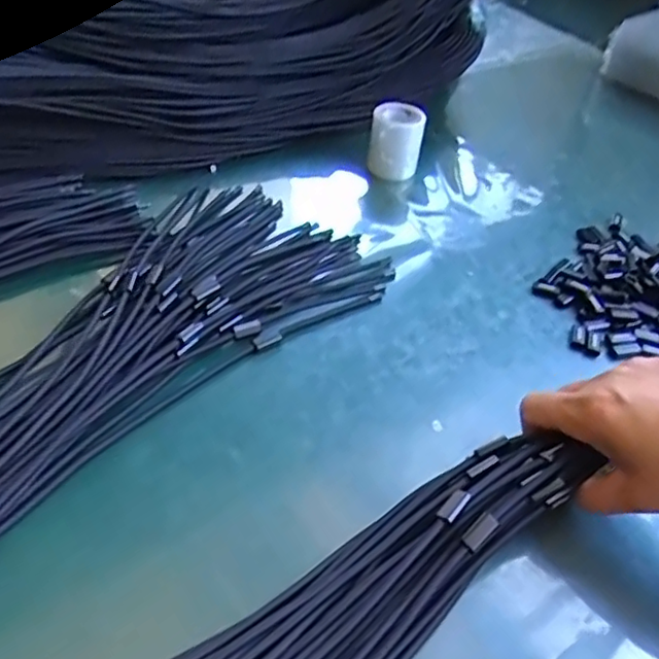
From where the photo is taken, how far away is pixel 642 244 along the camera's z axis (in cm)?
54.6

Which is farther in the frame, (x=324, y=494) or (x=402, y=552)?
(x=324, y=494)

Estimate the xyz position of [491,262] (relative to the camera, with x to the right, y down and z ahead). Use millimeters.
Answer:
(127, -53, 520)

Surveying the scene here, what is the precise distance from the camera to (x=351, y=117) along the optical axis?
2.085 feet

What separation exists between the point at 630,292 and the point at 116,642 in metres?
0.40

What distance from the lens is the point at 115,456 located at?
1.166 feet

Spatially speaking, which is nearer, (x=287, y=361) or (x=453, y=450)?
(x=453, y=450)

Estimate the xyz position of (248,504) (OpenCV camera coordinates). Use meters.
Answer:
(-0.043, 0.093, 0.353)

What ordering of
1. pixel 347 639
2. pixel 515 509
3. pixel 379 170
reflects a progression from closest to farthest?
pixel 347 639 < pixel 515 509 < pixel 379 170

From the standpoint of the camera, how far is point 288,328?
0.44 meters

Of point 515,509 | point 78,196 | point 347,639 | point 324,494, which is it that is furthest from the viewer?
point 78,196

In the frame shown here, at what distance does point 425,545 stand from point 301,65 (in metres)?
0.46

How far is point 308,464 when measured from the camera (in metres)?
0.37

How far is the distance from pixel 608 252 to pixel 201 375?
33.5cm

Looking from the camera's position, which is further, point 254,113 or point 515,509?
point 254,113

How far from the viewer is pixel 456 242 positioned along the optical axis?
53.3 centimetres

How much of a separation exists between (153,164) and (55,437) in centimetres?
29.5

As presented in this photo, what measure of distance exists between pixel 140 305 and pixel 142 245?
7.0 centimetres

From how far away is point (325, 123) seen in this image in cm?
63.3

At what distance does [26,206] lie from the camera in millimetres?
496

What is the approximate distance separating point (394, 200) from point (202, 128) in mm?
182

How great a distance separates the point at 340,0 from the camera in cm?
72.2

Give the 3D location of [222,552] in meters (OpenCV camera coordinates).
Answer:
(-0.054, 0.112, 0.333)
